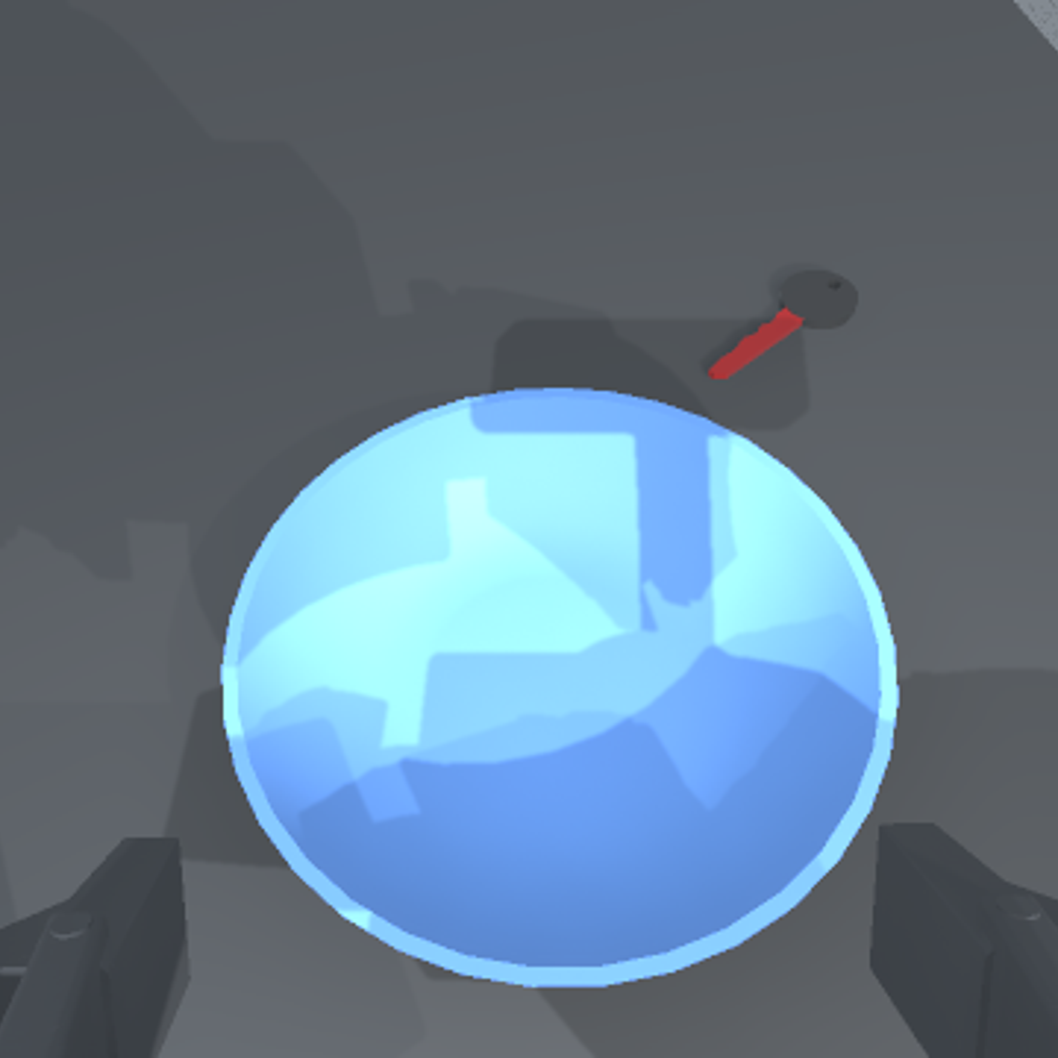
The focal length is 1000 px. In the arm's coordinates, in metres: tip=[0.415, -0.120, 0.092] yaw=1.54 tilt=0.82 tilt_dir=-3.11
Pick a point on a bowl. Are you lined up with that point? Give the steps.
Bowl: pixel (559, 686)
Going straight down, the gripper lands at: (534, 956)
Gap right in the image ≈ 0.008 m
Gap up in the image ≈ 0.061 m
Image right, in the arm's axes = (cos(yaw), sin(yaw)) = (cos(1.54), sin(1.54)) = (0.031, 1.000)
Image up, in the arm's axes = (-sin(yaw), cos(yaw)) = (-1.000, 0.031)
Move = gap right · image right + gap up · image up = 0.008 · (0.031, 1.000) + 0.061 · (-1.000, 0.031) = (-0.061, 0.010) m
New position = tip + move = (0.415, -0.120) + (-0.061, 0.010) = (0.354, -0.110) m
Distance to move = √((-0.061)² + 0.010²) = 0.062 m
Lined up (within 0.02 m)? 0.062 ≥ 0.02, so no
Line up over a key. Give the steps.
Key: pixel (797, 307)
Going straight down, the gripper lands at: (534, 956)
Gap right in the image ≈ 0.085 m
Gap up in the image ≈ 0.177 m
Image right, in the arm's axes = (cos(yaw), sin(yaw)) = (cos(1.54), sin(1.54)) = (0.031, 1.000)
Image up, in the arm's axes = (-sin(yaw), cos(yaw)) = (-1.000, 0.031)
Move = gap right · image right + gap up · image up = 0.085 · (0.031, 1.000) + 0.177 · (-1.000, 0.031) = (-0.174, 0.090) m
New position = tip + move = (0.415, -0.120) + (-0.174, 0.090) = (0.241, -0.030) m
Distance to move = √((-0.174)² + 0.090²) = 0.196 m
Already lined up (within 0.02 m)? 0.196 ≥ 0.02, so no
